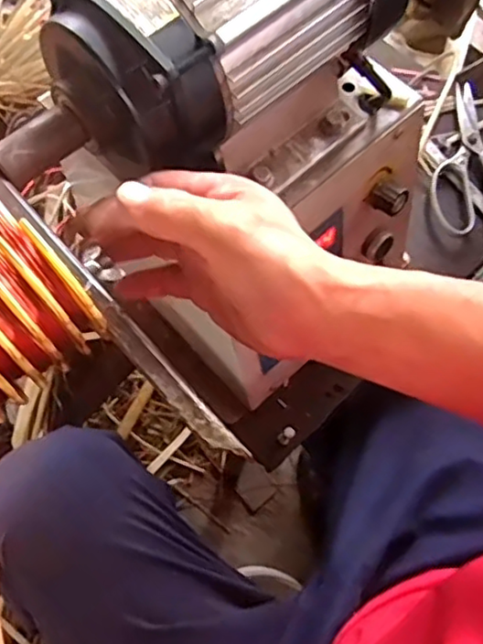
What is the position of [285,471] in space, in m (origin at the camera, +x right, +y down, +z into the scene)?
(0.077, 0.263, 1.134)

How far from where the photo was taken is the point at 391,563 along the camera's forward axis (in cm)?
56.7

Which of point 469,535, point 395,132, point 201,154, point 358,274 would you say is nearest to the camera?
point 358,274

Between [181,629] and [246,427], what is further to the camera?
[246,427]

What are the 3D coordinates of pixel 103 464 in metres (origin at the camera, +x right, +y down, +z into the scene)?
(-0.107, 0.109, 0.485)

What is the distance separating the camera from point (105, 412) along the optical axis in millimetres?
1112

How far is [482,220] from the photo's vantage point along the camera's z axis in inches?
26.22

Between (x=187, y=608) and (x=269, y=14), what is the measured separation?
40.1 centimetres

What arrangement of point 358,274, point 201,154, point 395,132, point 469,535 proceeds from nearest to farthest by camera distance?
point 358,274 → point 201,154 → point 395,132 → point 469,535

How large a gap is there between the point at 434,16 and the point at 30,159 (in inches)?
36.52

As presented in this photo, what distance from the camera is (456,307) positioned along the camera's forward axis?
0.327 metres

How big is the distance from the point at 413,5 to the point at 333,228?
746 mm

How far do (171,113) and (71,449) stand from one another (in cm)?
27.5

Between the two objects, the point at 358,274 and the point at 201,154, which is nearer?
the point at 358,274

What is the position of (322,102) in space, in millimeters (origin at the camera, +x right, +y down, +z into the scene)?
(58, -158, 443)

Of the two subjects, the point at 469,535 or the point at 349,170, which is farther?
the point at 469,535

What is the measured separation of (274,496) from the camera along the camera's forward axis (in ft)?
3.693

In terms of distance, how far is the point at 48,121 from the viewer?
0.336m

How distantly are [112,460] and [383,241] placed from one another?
287 mm

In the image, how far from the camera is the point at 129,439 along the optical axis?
1097 millimetres

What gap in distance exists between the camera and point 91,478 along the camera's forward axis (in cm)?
46.8

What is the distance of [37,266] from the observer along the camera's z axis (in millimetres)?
288

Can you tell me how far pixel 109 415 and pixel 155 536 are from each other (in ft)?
2.144
